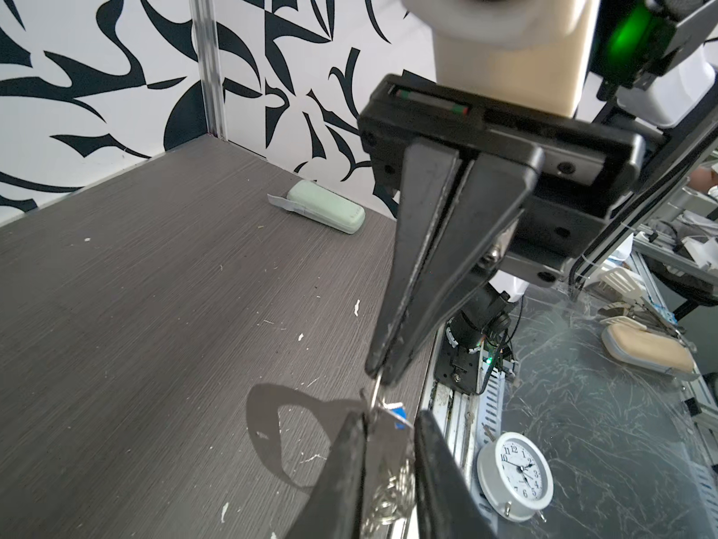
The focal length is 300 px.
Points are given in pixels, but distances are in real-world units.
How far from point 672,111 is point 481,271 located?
33.5 cm

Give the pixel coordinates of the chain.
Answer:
(395, 485)

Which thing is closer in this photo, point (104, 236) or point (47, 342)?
point (47, 342)

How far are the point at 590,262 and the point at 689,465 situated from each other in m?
0.378

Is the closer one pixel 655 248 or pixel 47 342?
pixel 47 342

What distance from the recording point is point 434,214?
3.83 inches

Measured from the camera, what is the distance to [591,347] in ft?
1.920

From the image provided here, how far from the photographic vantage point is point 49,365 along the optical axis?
0.416 m

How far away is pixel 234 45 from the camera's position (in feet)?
2.395

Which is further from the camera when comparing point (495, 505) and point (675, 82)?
point (495, 505)

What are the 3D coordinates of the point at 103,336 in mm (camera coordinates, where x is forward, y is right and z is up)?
(449, -343, -83)

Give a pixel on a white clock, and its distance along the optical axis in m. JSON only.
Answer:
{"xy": [517, 476], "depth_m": 0.372}

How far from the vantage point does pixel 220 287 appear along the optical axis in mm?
532

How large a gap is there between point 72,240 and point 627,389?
1.013m

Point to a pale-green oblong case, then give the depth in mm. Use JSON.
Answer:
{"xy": [326, 211], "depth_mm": 661}

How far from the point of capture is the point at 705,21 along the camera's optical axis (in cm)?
12.5

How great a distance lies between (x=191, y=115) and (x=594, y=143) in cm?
93.5

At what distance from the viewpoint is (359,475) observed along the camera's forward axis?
0.071 m

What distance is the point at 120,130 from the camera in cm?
66.9

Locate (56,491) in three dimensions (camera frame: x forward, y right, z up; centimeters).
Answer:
(34.3, -29.9, -20.7)
